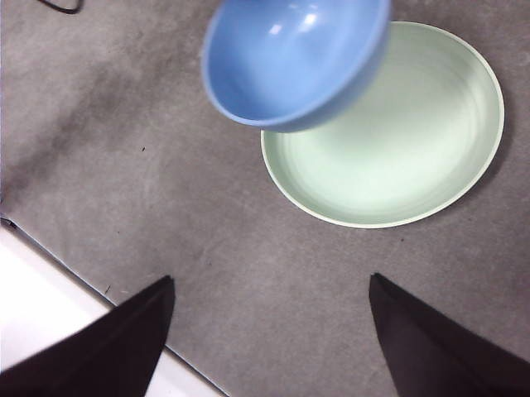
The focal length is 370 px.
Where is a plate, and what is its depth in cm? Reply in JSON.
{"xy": [411, 146], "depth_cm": 32.2}
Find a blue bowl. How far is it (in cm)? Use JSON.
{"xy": [286, 62], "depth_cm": 29.5}
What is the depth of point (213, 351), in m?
0.32
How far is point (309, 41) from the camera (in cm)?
29.2
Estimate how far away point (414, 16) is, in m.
0.37
